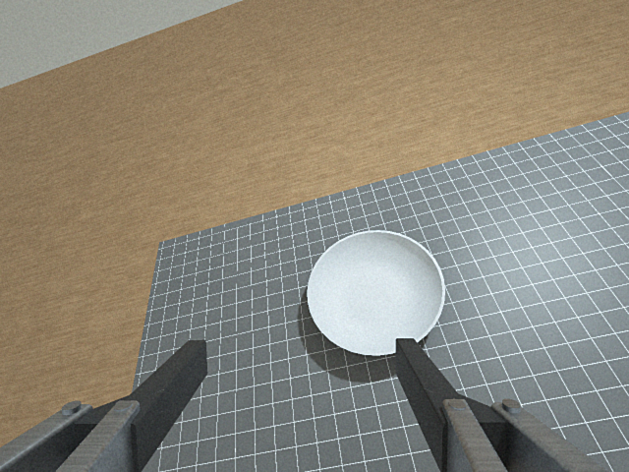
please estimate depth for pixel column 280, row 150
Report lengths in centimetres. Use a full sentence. The distance between the lens and pixel column 280, row 150 is 203.3 cm.
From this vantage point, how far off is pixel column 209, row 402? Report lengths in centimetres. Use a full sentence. The z-distance from the camera to pixel column 209, row 402 is 41.2 cm.
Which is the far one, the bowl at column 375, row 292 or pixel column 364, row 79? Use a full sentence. Of the bowl at column 375, row 292 and pixel column 364, row 79, the camera is farther from pixel column 364, row 79.
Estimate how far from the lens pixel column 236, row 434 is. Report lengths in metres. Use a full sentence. In this image, the depth of pixel column 236, row 434 is roughly 0.384 m.
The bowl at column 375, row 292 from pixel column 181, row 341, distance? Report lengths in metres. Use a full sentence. The vector from the bowl at column 375, row 292 to pixel column 181, row 341 has a length of 0.283 m.
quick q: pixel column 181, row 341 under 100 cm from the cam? yes
